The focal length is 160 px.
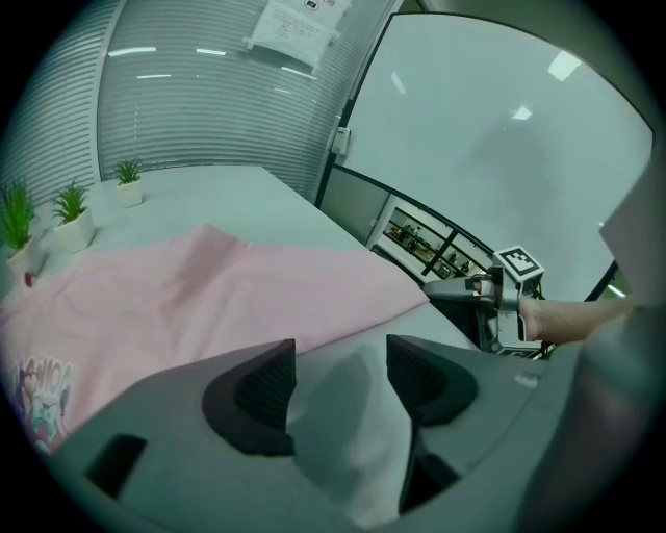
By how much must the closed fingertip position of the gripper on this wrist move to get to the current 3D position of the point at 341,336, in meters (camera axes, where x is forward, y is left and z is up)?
(0.025, 0.004, -0.014)

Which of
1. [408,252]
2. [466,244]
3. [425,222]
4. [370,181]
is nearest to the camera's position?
[370,181]

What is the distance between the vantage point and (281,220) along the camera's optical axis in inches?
10.25

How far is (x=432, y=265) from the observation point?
1.58 m

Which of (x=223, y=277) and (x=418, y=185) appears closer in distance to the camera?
(x=223, y=277)

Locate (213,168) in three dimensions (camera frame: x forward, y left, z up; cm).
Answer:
(40.9, 42.6, 33.0)

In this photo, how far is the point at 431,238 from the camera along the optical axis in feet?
5.78

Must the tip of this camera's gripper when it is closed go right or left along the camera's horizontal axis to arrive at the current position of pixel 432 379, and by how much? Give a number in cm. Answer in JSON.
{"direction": "right", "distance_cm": 3.0}

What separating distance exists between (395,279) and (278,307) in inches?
6.69

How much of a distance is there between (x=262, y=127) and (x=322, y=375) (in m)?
0.85

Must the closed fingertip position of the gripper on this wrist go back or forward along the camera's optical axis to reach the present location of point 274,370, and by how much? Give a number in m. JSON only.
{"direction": "back", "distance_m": 0.047}

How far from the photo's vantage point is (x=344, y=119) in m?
0.56

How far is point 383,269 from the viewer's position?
0.24 m

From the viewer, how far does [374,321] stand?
0.16m

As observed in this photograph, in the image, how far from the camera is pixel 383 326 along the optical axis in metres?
0.16

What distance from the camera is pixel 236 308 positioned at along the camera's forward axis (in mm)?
120

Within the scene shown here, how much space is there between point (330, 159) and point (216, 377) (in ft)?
2.74

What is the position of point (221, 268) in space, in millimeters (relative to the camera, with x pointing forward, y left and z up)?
(142, 121, -5)

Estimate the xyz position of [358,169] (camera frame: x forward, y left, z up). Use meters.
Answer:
(0.615, -0.092, 0.407)

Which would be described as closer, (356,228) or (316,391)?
(316,391)

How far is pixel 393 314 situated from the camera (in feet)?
0.57

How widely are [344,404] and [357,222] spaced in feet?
5.27

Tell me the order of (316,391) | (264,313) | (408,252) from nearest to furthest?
(316,391) → (264,313) → (408,252)

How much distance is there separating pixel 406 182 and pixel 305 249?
0.50 metres

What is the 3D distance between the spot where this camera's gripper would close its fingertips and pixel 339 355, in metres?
0.03

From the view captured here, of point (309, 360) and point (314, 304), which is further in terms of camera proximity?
point (314, 304)

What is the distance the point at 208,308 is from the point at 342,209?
141.1 cm
